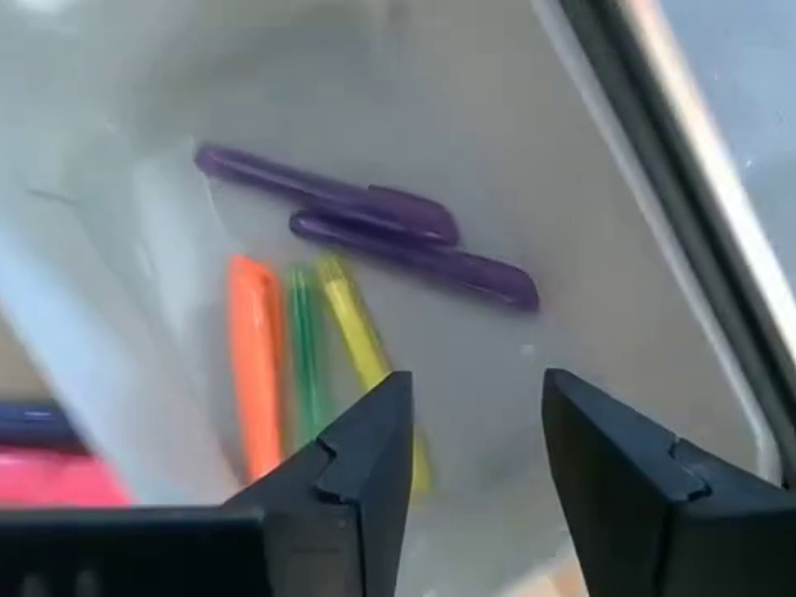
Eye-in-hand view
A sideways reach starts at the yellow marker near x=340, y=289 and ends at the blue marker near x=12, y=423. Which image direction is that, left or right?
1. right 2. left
2
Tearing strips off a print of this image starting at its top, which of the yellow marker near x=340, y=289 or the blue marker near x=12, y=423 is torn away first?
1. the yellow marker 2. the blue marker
1
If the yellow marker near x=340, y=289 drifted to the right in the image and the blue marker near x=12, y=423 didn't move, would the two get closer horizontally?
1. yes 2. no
2
